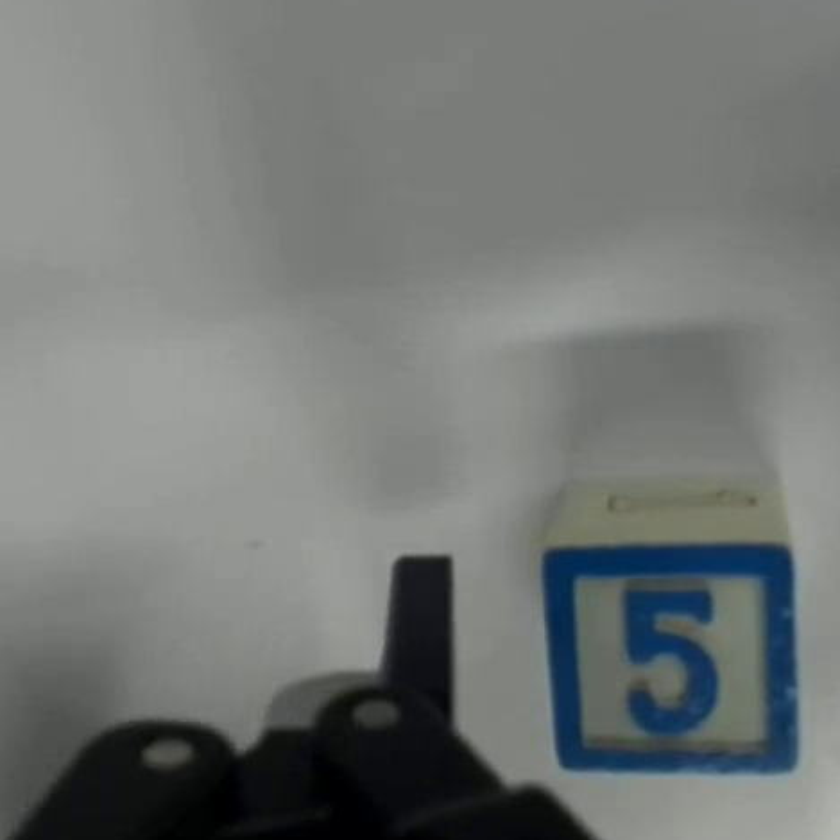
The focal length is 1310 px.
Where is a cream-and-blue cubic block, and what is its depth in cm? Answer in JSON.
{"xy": [670, 563], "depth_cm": 15.5}
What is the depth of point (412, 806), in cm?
10.8
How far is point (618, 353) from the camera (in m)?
0.182
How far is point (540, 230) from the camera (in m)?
0.180
